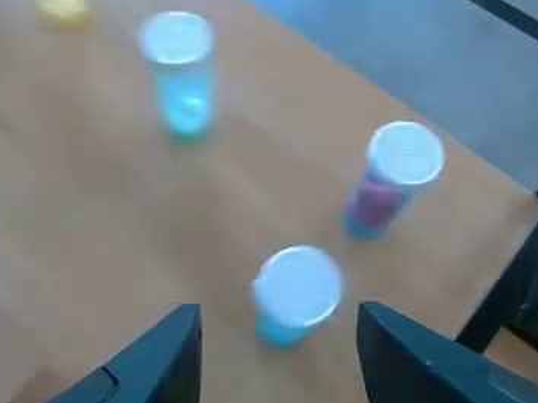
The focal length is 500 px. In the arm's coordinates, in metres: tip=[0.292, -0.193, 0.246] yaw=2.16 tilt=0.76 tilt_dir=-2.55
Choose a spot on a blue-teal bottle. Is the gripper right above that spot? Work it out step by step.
Blue-teal bottle: at (295, 292)
Going straight down, the gripper lands at: (266, 380)
Error right in the image ≈ 0.008 m
Error up in the image ≈ 0.022 m
Image right, in the arm's axes = (cos(yaw), sin(yaw)) = (cos(2.16), sin(2.16)) = (-0.556, 0.831)
Image up, in the arm's axes = (-sin(yaw), cos(yaw)) = (-0.831, -0.556)
Move = error right × image right + error up × image up = 0.008 × (-0.556, 0.831) + 0.022 × (-0.831, -0.556) = (-0.023, -0.006) m
Target = tip + move = (0.292, -0.193) + (-0.023, -0.006) = (0.269, -0.199) m
Distance to move = √((-0.023)² + (-0.006)²) = 0.024 m
Lined up (within 0.02 m)? 0.024 ≥ 0.02, so no
